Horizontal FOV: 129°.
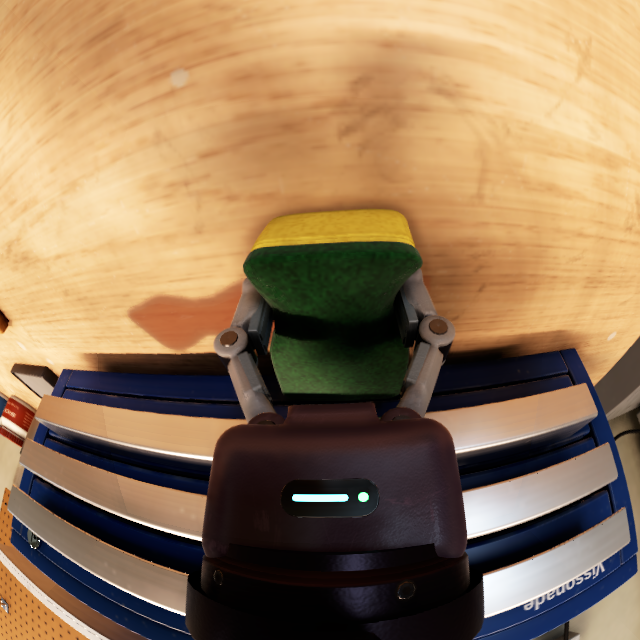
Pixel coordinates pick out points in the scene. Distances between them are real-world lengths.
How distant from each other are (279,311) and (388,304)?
0.042 m

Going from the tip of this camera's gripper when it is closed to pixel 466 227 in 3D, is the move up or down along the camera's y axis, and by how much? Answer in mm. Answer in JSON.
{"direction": "up", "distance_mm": 28}

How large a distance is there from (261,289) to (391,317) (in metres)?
0.052

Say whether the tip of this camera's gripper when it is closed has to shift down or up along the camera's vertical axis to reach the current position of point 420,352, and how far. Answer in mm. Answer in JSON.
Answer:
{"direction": "down", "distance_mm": 22}

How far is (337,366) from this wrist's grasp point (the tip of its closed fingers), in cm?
3.5

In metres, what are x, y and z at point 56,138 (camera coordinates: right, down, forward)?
(-0.118, -0.081, 0.069)

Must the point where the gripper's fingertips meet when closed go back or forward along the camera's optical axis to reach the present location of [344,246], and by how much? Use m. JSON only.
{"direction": "back", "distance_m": 0.032}

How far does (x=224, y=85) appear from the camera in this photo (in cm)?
6.9

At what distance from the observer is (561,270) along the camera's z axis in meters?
0.121

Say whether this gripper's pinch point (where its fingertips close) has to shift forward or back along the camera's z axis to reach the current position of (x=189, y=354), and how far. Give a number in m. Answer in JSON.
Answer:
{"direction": "forward", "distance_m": 0.062}

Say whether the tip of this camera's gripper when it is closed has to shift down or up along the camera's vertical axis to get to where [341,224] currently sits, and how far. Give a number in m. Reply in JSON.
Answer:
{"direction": "up", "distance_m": 0.022}

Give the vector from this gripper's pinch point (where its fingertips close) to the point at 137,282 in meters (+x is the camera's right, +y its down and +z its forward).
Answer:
(-0.106, -0.008, 0.014)

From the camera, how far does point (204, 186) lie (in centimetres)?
9.8

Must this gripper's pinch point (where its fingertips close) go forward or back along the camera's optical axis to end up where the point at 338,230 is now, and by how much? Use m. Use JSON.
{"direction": "back", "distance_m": 0.026}

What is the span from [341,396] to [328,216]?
93 millimetres

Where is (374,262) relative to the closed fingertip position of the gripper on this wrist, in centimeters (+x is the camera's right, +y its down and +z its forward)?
(1.2, -0.6, -3.2)

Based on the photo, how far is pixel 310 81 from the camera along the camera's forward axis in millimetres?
70

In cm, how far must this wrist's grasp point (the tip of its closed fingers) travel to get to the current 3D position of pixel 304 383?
5.1

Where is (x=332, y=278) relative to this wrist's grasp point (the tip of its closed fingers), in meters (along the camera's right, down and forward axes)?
(-0.001, -0.001, -0.028)

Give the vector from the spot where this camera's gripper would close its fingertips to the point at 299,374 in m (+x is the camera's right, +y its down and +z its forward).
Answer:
(-0.015, 0.039, 0.016)
